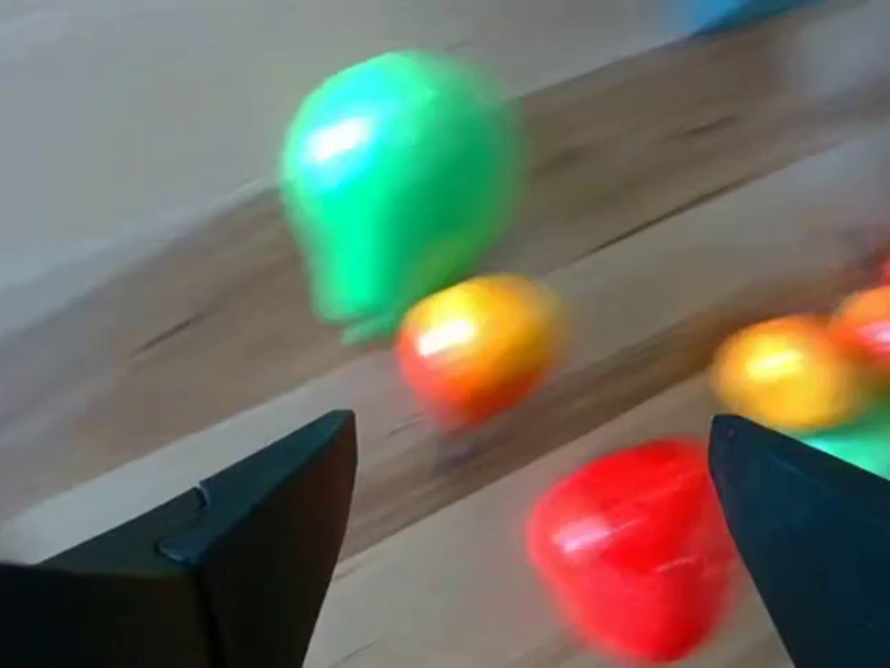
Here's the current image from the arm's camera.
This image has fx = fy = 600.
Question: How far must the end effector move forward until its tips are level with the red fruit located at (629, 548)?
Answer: about 2.4 cm

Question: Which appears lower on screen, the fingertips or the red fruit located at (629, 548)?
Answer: the red fruit located at (629, 548)

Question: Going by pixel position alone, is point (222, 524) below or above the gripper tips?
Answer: below

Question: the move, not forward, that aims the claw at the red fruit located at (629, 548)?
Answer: 2.8 cm right / 4.3 cm down

